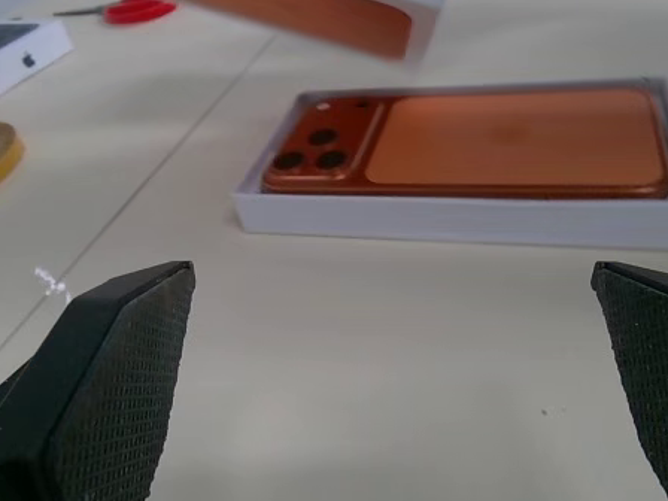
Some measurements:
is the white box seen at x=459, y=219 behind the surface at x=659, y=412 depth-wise Yes
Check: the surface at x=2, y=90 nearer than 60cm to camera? Yes
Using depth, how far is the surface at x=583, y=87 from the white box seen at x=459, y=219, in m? Approx. 0.091m
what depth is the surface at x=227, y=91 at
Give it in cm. Approx. 37.4cm
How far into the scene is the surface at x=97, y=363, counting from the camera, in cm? Approx. 6.6cm
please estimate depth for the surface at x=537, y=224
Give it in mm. Approx. 214mm
